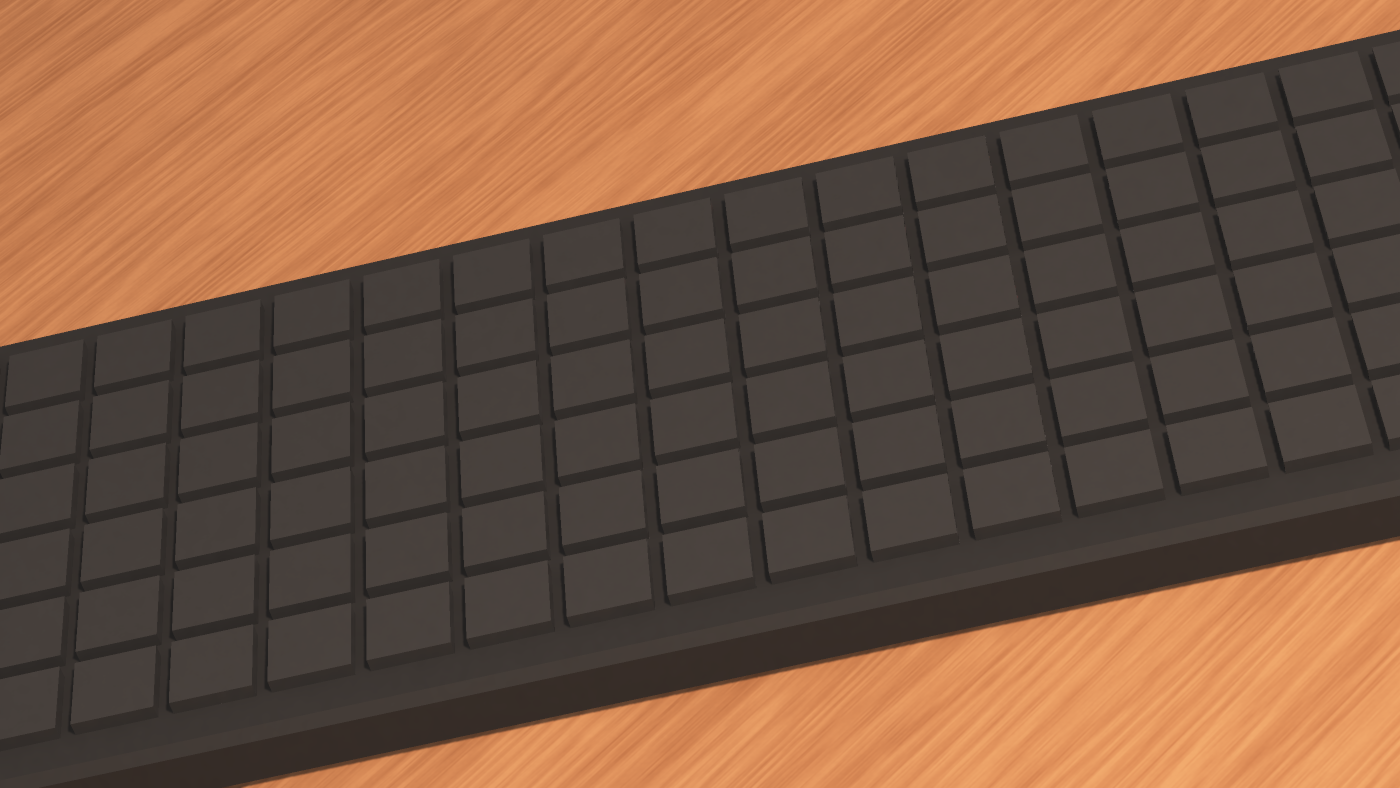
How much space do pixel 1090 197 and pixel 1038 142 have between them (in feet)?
0.071

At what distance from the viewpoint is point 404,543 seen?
0.750 meters

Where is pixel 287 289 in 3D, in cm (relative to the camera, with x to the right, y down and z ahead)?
(-8.5, -2.2, 82.0)

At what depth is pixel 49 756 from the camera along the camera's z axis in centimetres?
73.4

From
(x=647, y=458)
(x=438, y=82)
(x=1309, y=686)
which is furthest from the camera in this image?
(x=438, y=82)

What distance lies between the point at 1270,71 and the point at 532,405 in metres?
0.164

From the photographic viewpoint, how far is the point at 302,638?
0.738 meters

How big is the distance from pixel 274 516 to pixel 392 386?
0.039m

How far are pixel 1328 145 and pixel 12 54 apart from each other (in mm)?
327

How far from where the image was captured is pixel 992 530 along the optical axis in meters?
0.718

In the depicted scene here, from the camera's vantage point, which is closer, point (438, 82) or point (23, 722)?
point (23, 722)

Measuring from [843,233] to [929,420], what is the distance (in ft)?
0.198

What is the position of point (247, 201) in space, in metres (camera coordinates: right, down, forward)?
(-0.099, -0.042, 0.869)

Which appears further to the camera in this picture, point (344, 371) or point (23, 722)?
point (344, 371)

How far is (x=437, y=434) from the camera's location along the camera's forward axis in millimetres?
771

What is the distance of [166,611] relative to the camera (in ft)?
2.481

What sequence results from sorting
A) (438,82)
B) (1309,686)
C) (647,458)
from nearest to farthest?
(1309,686)
(647,458)
(438,82)

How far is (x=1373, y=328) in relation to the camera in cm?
73.2

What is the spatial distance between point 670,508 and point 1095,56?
6.34 inches

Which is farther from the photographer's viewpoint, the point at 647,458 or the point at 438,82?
the point at 438,82

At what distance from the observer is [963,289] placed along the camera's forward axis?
76.7 cm

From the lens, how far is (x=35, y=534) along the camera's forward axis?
0.780m

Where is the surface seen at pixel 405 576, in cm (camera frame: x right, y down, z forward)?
(-5.5, 3.4, 74.3)
